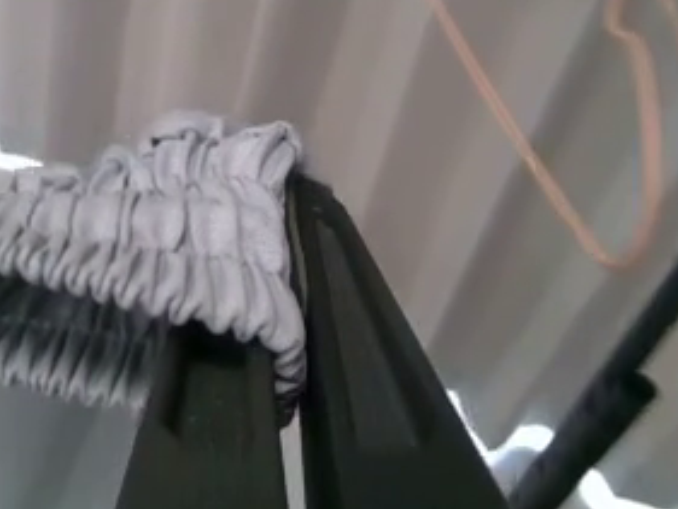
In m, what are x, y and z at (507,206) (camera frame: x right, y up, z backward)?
(0.250, 0.075, -1.243)

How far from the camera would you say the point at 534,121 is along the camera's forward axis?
117.2cm

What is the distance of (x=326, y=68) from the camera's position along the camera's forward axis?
129.0 cm

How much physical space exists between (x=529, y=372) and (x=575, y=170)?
361mm

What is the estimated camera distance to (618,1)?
1044 millimetres

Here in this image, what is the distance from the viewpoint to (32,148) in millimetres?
1616

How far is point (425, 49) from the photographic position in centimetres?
119.1

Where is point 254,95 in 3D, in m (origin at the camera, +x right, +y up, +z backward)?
(-0.145, 0.275, -1.335)

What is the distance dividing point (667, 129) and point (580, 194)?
0.15 metres

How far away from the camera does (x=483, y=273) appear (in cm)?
131.5

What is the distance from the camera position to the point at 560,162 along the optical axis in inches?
46.83

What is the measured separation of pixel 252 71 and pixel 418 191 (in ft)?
1.13

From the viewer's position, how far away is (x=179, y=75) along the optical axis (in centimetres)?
139.5

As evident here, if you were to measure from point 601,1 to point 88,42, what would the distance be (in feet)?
2.92

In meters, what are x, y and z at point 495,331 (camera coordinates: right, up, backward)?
(0.256, -0.127, -1.378)

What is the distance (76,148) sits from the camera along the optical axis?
5.078 feet
